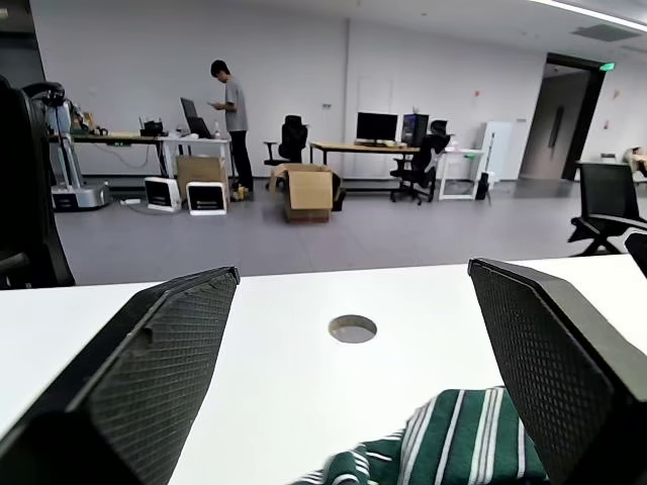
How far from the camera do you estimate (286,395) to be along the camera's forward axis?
28.0 cm

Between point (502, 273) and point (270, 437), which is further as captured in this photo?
point (270, 437)

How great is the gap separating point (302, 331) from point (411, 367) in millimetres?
129

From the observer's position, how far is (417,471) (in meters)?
0.195

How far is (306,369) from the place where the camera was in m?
0.311

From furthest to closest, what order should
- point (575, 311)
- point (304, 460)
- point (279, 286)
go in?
point (279, 286) → point (304, 460) → point (575, 311)

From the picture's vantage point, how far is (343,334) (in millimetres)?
369

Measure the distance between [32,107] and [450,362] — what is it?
39.23 inches

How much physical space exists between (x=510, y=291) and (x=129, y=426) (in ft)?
0.281

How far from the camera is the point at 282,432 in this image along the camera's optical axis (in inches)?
9.66

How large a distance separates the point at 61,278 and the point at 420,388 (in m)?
0.907

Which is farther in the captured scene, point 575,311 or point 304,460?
point 304,460

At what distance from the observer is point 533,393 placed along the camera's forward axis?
0.068 m

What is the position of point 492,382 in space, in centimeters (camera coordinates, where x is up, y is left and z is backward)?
(-11.8, -15.2, -29.1)

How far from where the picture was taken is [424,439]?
0.705ft

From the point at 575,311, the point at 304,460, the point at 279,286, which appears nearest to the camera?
the point at 575,311

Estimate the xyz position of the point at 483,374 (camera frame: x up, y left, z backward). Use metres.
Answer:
(-0.115, -0.150, -0.306)

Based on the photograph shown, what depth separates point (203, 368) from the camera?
7.9 cm

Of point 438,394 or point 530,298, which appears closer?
point 530,298

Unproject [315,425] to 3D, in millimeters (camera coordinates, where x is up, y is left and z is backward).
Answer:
(-138, 14, -252)

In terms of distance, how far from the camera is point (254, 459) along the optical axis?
22.5 cm

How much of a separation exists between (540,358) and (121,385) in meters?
0.081
